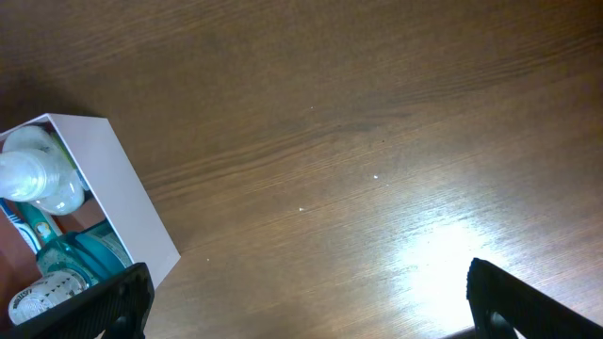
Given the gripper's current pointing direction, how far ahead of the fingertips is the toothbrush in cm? 20.8
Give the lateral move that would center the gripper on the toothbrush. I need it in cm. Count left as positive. +30.8
